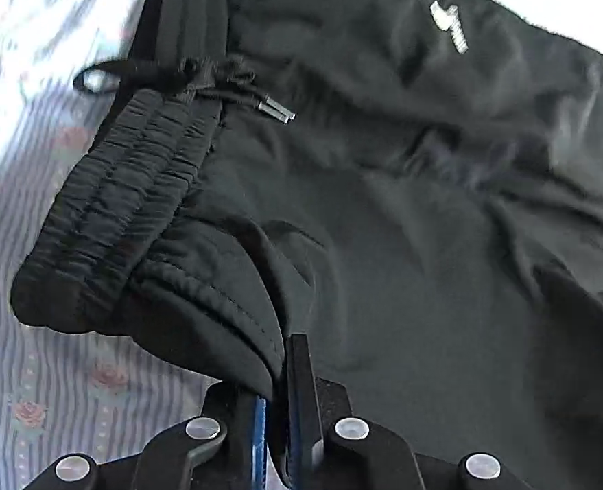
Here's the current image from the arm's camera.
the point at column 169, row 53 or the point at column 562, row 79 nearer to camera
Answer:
The point at column 169, row 53.
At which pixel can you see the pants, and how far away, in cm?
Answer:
column 350, row 133, 24.4 centimetres
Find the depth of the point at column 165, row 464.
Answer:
6.4 centimetres.
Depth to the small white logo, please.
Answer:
29.6 centimetres.
